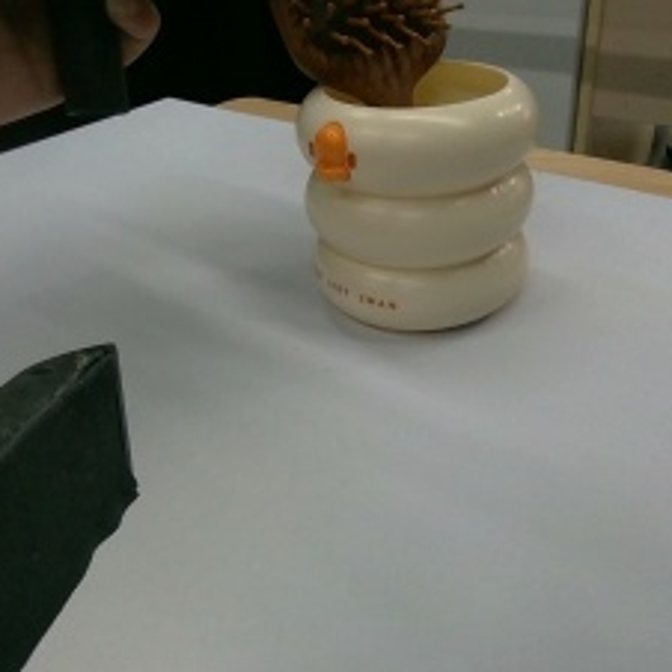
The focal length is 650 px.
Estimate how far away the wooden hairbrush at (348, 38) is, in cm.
27.6
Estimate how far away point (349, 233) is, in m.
0.268
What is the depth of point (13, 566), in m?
0.064
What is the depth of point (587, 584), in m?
0.187
